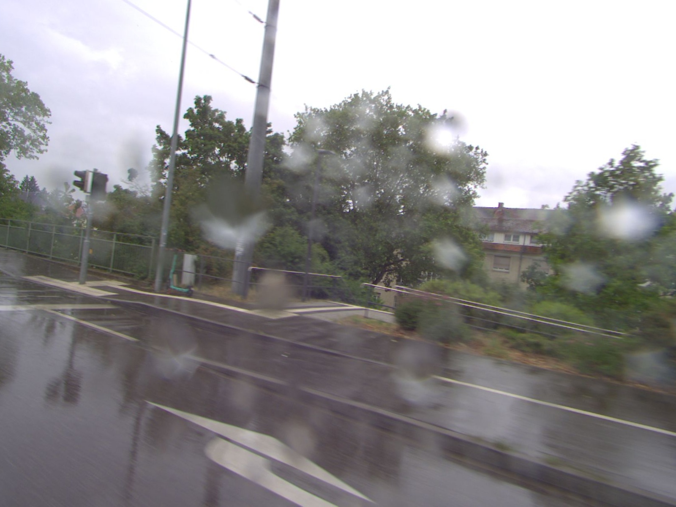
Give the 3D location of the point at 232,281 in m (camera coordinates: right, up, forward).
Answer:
(-2.80, -0.72, 10.88)

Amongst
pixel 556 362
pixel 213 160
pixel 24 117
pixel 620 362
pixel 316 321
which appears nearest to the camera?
pixel 620 362

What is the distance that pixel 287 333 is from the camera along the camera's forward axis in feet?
25.3

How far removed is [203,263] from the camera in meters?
11.5

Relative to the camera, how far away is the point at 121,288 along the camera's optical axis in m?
11.7

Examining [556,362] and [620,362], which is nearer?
[620,362]

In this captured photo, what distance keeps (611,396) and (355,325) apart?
4733mm

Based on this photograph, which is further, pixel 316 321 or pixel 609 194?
pixel 609 194

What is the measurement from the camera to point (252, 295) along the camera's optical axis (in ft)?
39.3

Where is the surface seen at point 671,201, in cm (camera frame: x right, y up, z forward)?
(2303, 342, 2997)

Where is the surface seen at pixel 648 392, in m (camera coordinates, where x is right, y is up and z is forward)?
(4.84, -2.09, 6.67)

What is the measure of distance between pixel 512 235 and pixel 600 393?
46.4 m

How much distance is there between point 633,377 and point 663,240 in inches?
309

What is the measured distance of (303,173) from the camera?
21564 millimetres

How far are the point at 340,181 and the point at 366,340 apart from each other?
973 inches

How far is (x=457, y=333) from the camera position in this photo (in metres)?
8.30

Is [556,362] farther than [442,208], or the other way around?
[442,208]

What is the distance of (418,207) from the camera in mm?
33742

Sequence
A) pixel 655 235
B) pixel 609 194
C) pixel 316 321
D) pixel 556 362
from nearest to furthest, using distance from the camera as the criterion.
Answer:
1. pixel 556 362
2. pixel 316 321
3. pixel 655 235
4. pixel 609 194

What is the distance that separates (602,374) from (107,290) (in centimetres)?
1154

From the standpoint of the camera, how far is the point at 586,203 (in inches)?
545

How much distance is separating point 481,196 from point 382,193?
29.8ft

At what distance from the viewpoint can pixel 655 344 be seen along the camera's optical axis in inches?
291
